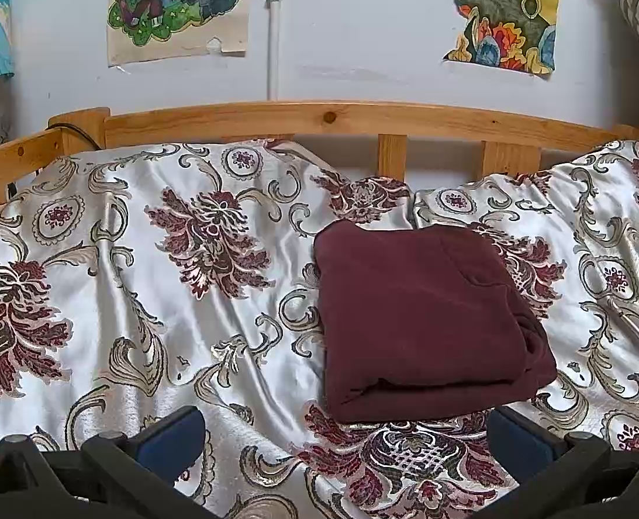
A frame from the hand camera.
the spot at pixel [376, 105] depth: 66 cm
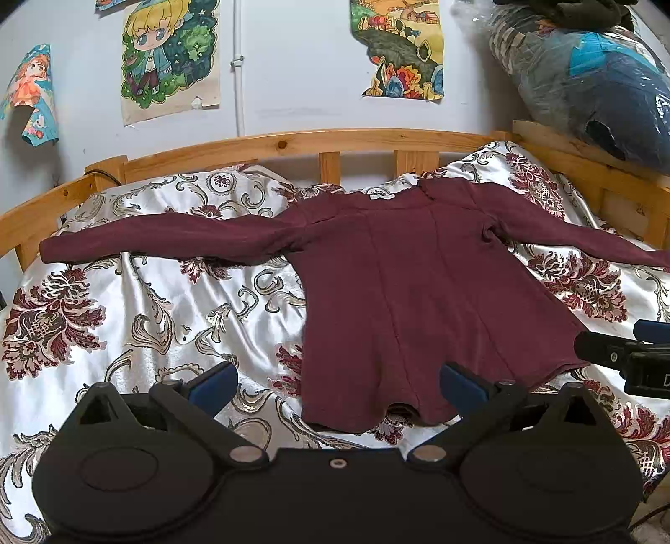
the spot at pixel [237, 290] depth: 41 cm
